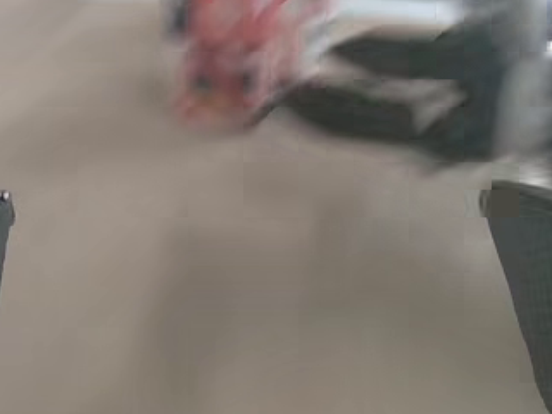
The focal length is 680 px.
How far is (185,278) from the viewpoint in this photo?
291 mm

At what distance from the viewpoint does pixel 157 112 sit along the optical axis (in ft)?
1.431

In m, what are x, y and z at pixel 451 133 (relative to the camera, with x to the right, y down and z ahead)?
(0.084, -0.036, 0.343)

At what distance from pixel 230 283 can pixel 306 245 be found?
0.048 meters

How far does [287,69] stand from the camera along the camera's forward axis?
449 mm

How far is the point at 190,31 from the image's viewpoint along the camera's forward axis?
1.342 ft

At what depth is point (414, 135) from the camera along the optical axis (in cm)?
35.0

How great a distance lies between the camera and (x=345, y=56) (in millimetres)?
360

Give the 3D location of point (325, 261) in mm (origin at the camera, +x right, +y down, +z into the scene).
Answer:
(21, 25, 316)

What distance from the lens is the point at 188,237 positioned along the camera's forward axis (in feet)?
1.048

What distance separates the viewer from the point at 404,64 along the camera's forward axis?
346mm

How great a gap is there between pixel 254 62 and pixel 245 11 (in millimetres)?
31

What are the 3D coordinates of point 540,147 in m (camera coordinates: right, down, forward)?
(0.126, -0.029, 0.341)

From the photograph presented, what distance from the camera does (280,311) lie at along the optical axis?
0.282 m
